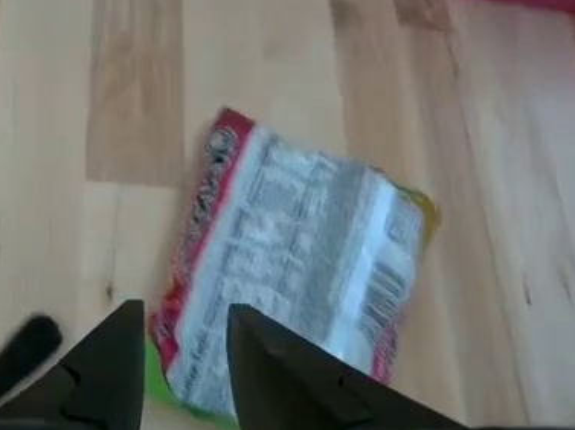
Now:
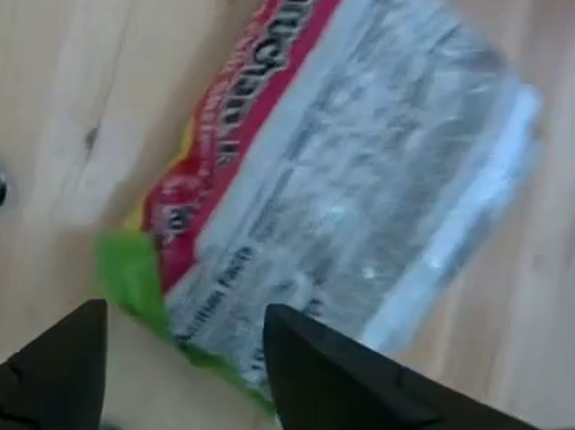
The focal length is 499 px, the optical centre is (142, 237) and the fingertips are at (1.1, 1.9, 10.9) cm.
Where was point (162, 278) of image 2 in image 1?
[162, 365]
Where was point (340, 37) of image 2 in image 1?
[237, 192]
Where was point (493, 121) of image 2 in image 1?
[362, 205]
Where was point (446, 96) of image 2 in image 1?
[322, 203]
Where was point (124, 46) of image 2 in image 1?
[117, 234]
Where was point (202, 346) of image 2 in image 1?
[197, 404]
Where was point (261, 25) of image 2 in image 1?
[196, 198]
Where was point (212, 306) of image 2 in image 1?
[194, 374]
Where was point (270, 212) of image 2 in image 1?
[213, 306]
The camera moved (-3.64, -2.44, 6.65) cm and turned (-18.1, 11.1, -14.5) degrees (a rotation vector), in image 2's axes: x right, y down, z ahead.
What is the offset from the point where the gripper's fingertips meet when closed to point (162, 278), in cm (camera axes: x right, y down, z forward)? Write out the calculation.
In image 1: (162, 365)
Lens distortion: small
Corrected for the turn = (162, 365) rotated by (18.1, -11.1, 14.5) degrees = (53, 195)
Shift in x = 53 - 162 = -109 px
Pixels from centre = 53 - 142 = -89 px
Depth = (focal length * move right - pixels from centre * move ahead) / shift = (499 * (-3.64) - (-89) * 6.65) / (-109) = (-1816.36 - (-591.85)) / (-109) = -1224.51 / (-109) = 11.2 cm
Right of the camera = (x - centre x) * depth / focal length = (162 - 142) * 11.2 / 499 = 0.4 cm
Down from the camera = (y - centre y) * depth / focal length = (278 - 237) * 11.2 / 499 = 0.9 cm
Offset = (right, down, depth) - fingertips = (0.4, 0.9, 11.2) - (1.1, 1.9, 10.9) = (-0.7, -1.0, 0.3) cm
Between the fingers? maybe
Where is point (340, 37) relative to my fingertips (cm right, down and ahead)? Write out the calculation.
In image 1: (237, 192)
Lens distortion: small
Corrected for the turn = (237, 192) rotated by (18.1, -11.1, 14.5) degrees = (172, 42)
Shift in x = 172 - 340 = -168 px
Pixels from centre = 172 - 142 = 30 px
Depth = (focal length * move right - pixels from centre * move ahead) / shift = (499 * (-3.64) - 30 * 6.65) / (-168) = (-1816.36 - 199.5) / (-168) = -2015.86 / (-168) = 12.0 cm
Right of the camera = (x - centre x) * depth / focal length = (340 - 142) * 12.0 / 499 = 4.8 cm
Down from the camera = (y - centre y) * depth / focal length = (37 - 237) * 12.0 / 499 = -4.8 cm
Offset = (right, down, depth) - fingertips = (4.8, -4.8, 12.0) - (1.1, 1.9, 10.9) = (3.7, -6.7, 1.1) cm
Between the fingers? no
